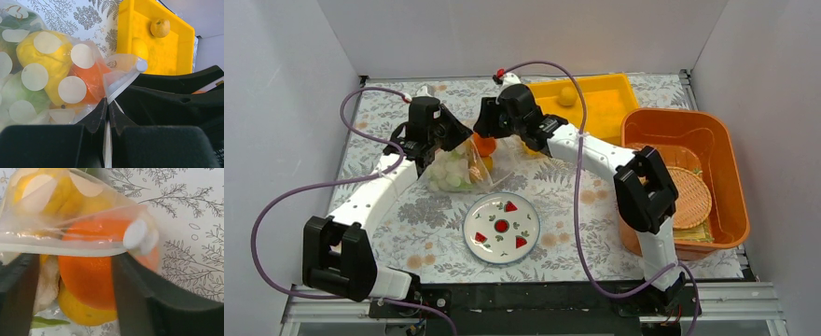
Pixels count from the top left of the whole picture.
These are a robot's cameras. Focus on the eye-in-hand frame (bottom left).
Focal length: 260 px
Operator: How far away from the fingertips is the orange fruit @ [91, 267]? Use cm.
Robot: 1.8 cm
